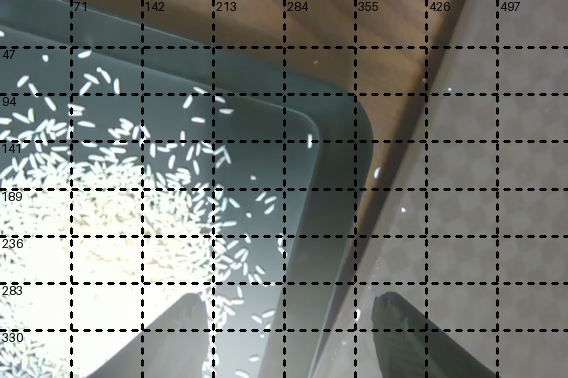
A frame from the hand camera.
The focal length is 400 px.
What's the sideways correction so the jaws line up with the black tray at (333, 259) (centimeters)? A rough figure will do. right: 2 centimetres
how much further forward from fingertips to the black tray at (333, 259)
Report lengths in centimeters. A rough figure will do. 7 centimetres
